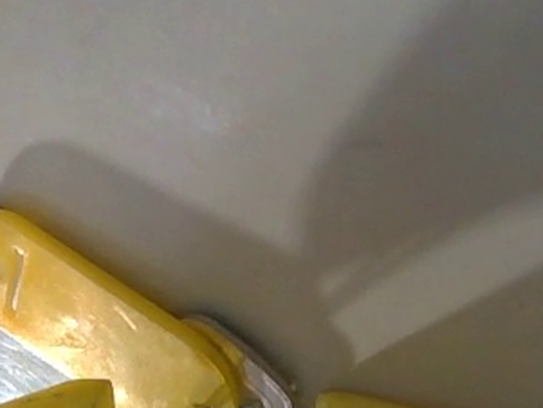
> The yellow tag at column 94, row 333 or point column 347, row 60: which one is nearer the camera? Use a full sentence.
Of the yellow tag at column 94, row 333 and point column 347, row 60, the one in front from the camera's view is point column 347, row 60.
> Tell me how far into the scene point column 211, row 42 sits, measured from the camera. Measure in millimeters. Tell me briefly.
The depth of point column 211, row 42 is 75 mm.
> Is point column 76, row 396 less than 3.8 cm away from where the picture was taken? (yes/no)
no
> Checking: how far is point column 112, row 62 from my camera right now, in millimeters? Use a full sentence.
From the lens, point column 112, row 62 is about 81 mm away.
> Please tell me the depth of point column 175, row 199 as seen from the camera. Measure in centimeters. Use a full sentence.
Relative to the camera, point column 175, row 199 sits at a depth of 8.6 cm.
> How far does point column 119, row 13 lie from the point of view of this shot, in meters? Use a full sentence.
Along the camera's viewing axis, point column 119, row 13 is 0.078 m out.
